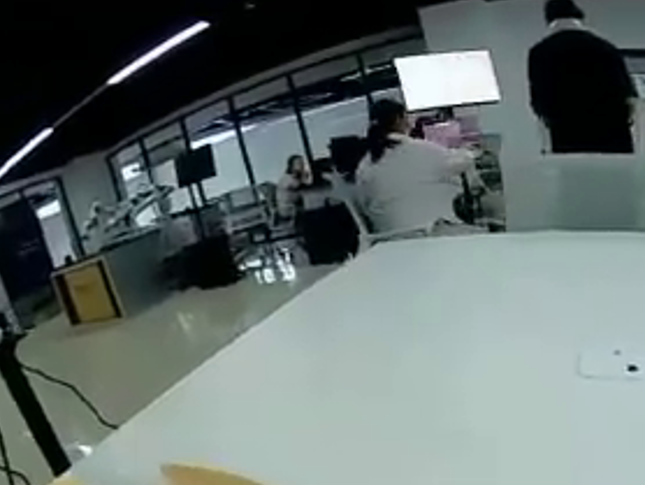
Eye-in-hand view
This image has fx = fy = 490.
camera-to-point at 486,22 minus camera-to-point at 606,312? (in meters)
That's about 3.8 m.
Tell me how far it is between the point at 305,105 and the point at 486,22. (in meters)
2.1 m
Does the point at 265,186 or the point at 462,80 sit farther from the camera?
the point at 265,186
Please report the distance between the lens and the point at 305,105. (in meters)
About 5.3 m from the camera.
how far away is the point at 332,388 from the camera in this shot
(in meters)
Its depth is about 0.5 m.
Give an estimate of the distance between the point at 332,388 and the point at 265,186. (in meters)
About 4.8 m apart.
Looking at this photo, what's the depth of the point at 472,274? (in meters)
The camera is 0.7 m from the point at 472,274.
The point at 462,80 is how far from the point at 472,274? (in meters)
That's roughly 2.4 m.
